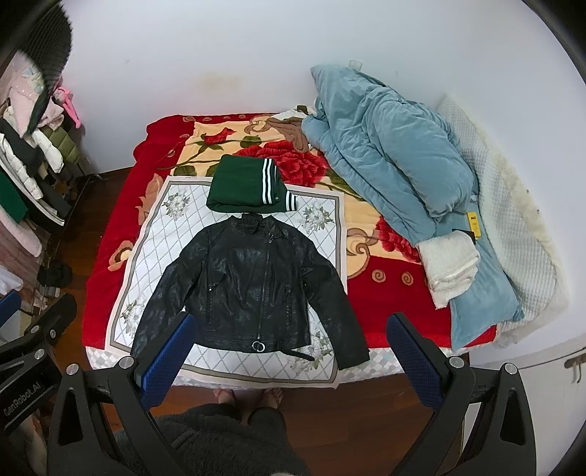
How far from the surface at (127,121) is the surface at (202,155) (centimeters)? 79.8 centimeters.
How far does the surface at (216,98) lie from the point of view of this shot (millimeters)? 1083 millimeters.
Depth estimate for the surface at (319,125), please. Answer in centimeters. 97.8 centimeters.
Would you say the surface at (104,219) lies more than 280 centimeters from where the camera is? No.
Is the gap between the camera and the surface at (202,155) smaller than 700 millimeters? No.
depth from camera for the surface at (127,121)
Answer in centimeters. 106.9 centimeters.
